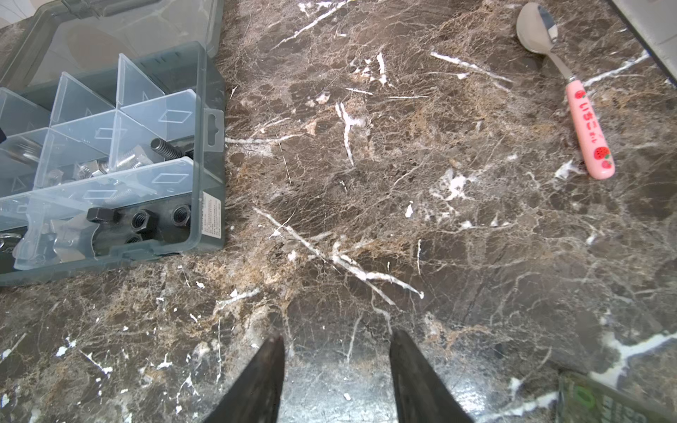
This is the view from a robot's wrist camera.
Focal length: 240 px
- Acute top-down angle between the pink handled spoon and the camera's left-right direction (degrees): 80
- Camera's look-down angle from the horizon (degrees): 73
